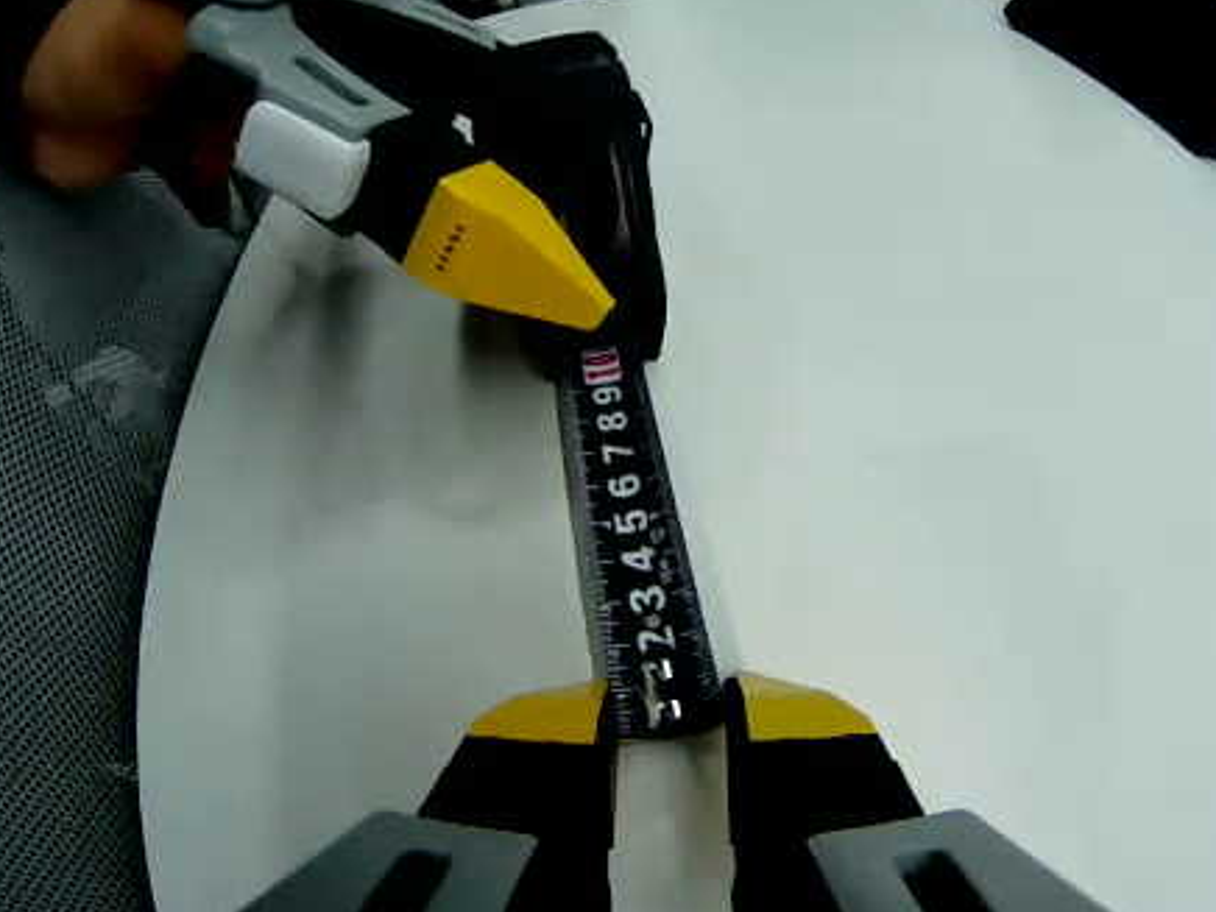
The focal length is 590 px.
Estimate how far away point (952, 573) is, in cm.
13.4
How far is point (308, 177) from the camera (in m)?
0.113
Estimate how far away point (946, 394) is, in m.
0.164
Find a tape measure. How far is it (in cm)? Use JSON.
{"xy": [651, 645], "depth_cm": 11.8}
